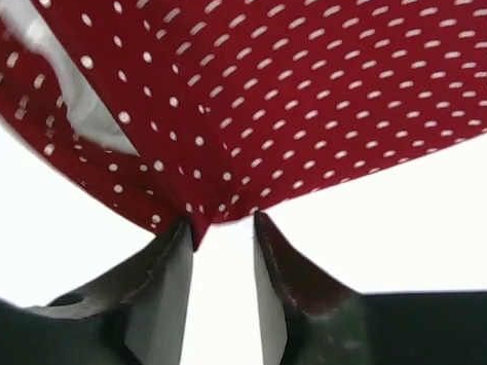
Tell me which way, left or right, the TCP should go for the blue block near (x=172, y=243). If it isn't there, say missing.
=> missing
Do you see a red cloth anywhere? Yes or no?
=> yes
